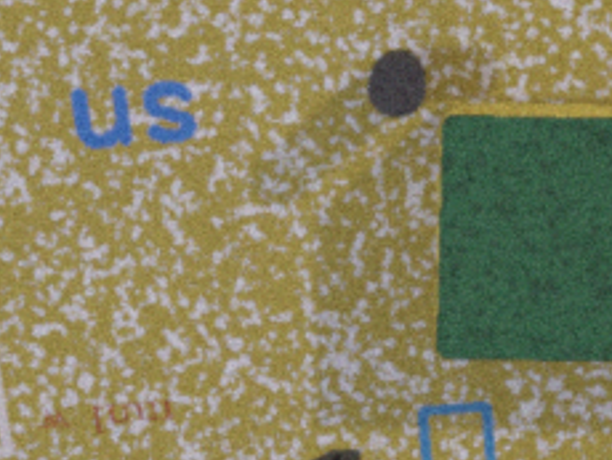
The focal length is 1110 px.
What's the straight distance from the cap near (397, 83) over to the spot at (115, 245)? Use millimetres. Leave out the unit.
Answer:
107
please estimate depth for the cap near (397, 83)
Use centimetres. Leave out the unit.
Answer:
29.8
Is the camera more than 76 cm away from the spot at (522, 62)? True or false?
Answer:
False.
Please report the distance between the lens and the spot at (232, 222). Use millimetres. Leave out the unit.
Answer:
345
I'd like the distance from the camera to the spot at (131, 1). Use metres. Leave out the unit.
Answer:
0.331
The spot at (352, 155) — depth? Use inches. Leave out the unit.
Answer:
13.2
